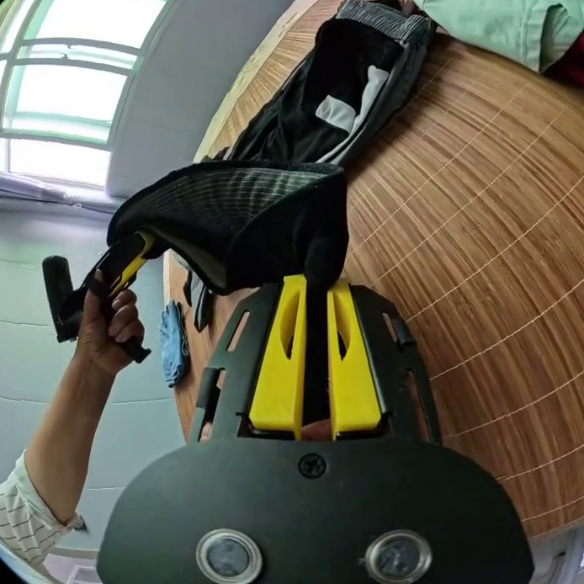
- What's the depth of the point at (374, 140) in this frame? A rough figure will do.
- 0.28m
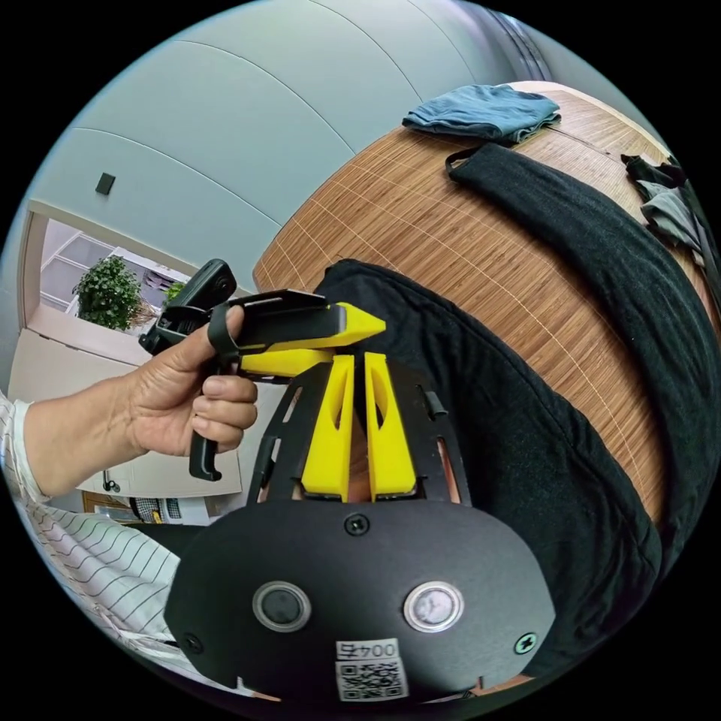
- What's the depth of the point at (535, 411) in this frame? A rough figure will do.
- 0.13m
